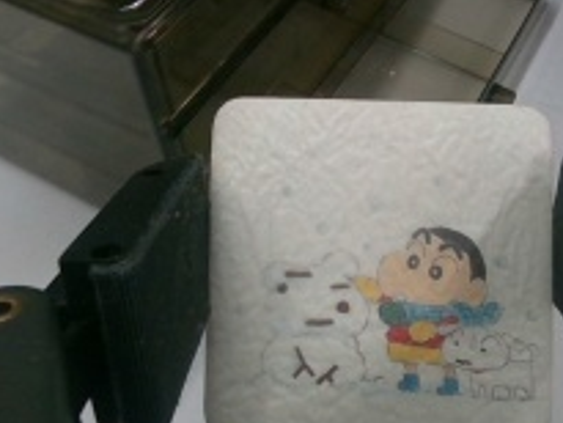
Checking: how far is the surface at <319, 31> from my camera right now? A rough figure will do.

25 centimeters

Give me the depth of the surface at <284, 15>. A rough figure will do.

22 centimeters

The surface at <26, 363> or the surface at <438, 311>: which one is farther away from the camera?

the surface at <438, 311>

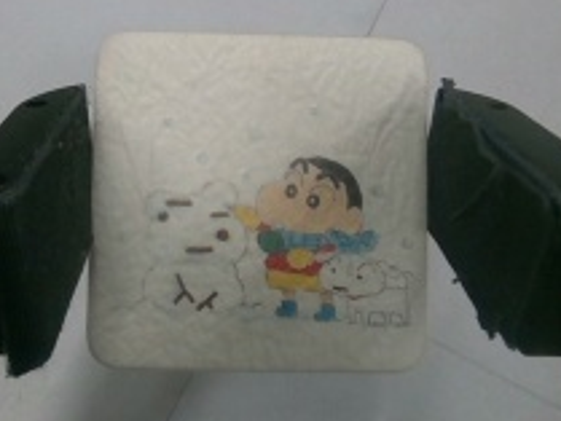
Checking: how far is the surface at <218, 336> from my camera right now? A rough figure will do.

9 centimeters

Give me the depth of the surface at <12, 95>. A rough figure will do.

15 centimeters

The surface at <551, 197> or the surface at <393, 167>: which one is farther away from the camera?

the surface at <393, 167>

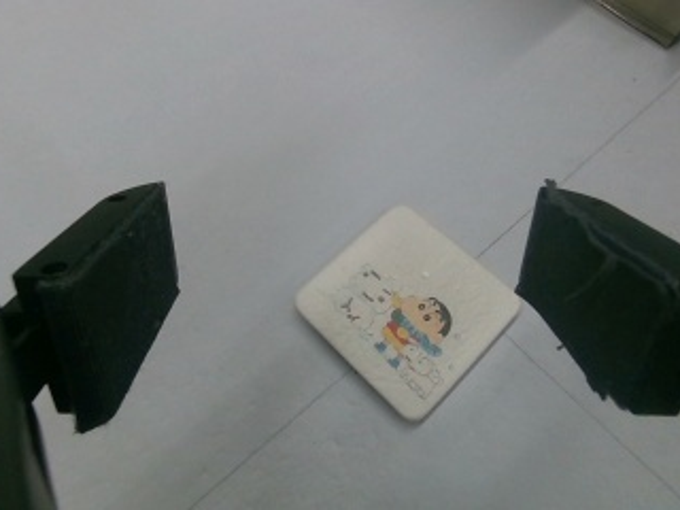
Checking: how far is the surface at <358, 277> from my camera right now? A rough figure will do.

16 centimeters

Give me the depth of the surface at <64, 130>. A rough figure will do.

21 centimeters

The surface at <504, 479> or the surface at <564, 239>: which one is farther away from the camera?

the surface at <504, 479>

